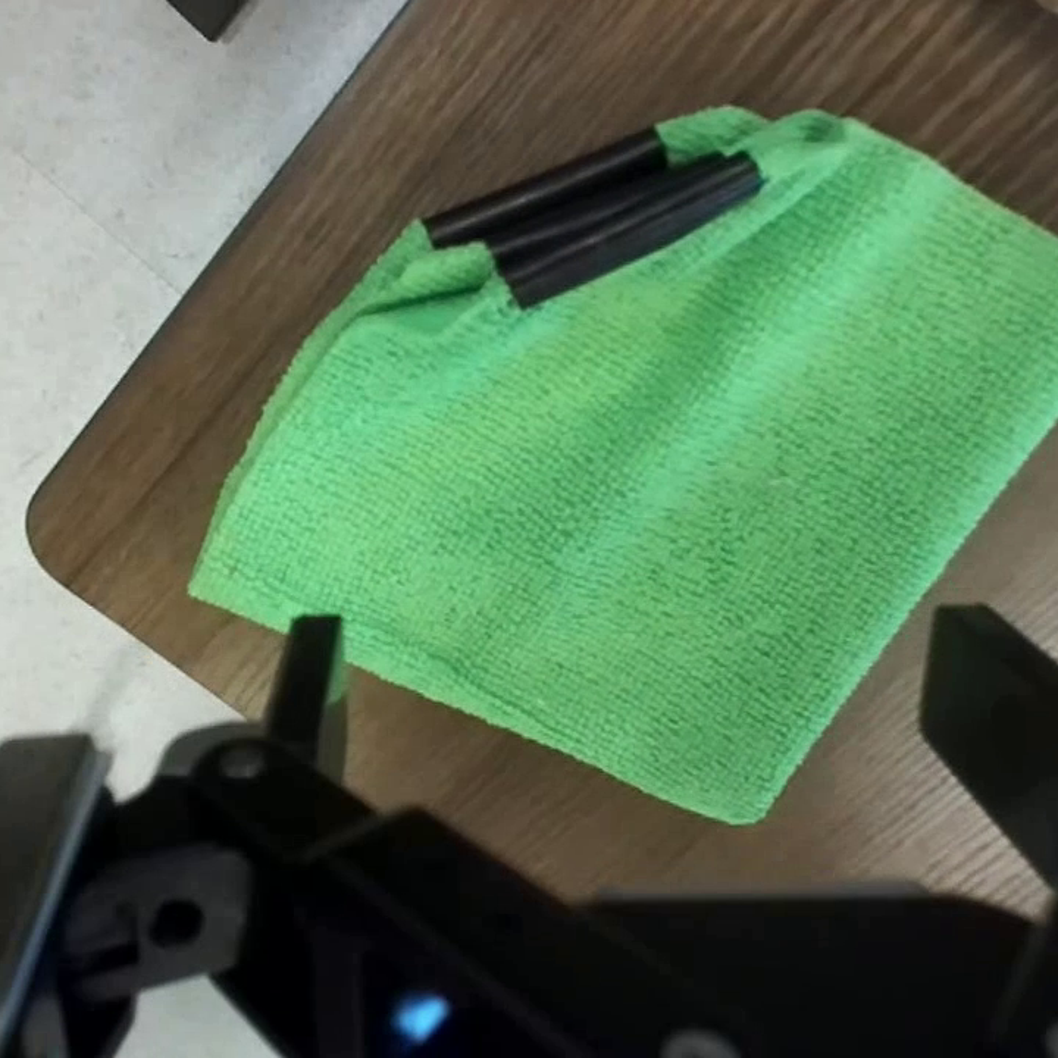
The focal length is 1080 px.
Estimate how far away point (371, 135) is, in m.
0.23
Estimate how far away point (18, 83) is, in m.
0.88
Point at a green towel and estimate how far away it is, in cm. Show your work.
Position in the image: (625, 494)
Opposite edges: (487, 720), (845, 121)
Size in the image = √((845 - 487)² + (720 - 121)²) = 698 px
Real size ≈ 15.7 cm
Depth = focal length · real size / size in the image = 1080 · 15.7 / 698 = 24.3 cm
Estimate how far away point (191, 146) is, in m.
0.89
